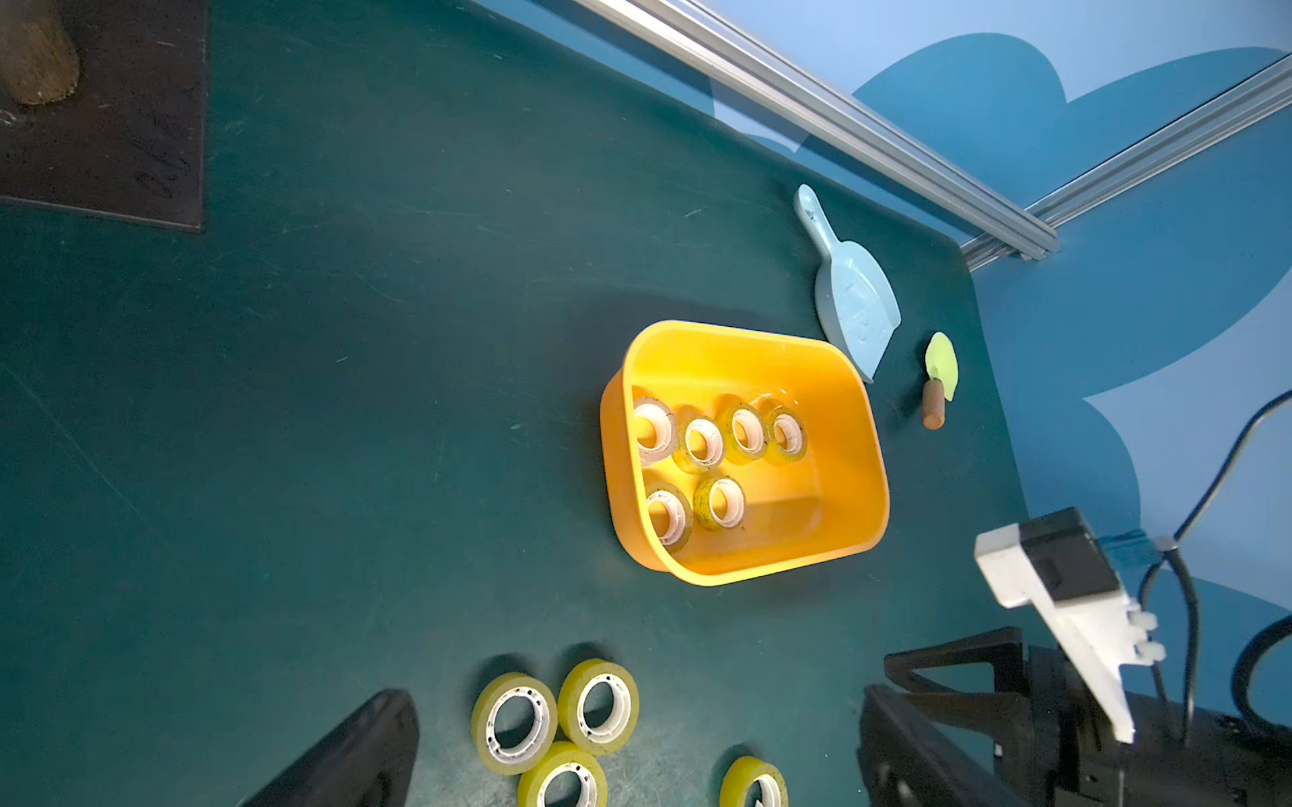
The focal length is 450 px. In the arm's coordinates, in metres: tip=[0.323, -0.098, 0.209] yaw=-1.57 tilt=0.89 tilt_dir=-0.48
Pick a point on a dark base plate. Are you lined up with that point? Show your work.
Dark base plate: at (104, 140)
Where the gripper would land if it went straight down: (470, 613)
Offset right in the picture ~ -0.197 m
Offset up in the picture ~ 0.217 m
Picture right, in the arm's axes = (cos(yaw), sin(yaw)) = (cos(-1.57), sin(-1.57)) = (0.001, -1.000)
Picture up, in the arm's axes = (-sin(yaw), cos(yaw)) = (1.000, 0.001)
Move = offset right * picture right + offset up * picture up = -0.197 * (0.001, -1.000) + 0.217 * (1.000, 0.001) = (0.217, 0.197) m
Target = tip + move = (0.323, -0.098) + (0.217, 0.197) = (0.540, 0.099) m
Distance to move = sqrt(0.217**2 + 0.197**2) = 0.293 m
Lined up (within 0.02 m)? 0.293 >= 0.02, so no
